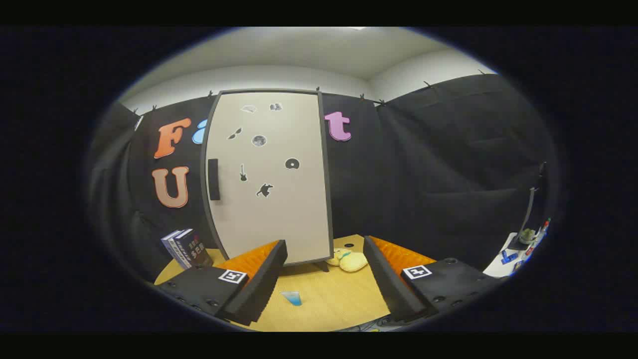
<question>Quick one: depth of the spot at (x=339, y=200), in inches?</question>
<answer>about 47.8 in</answer>
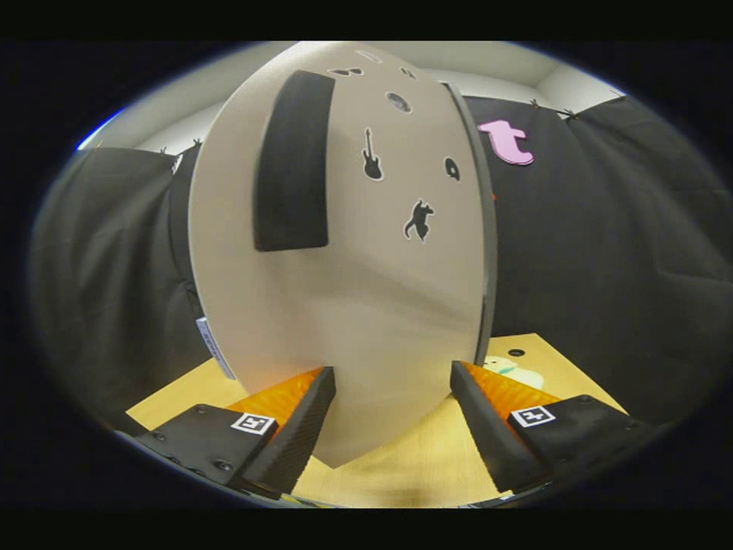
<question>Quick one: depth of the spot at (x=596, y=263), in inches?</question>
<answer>about 26.3 in</answer>
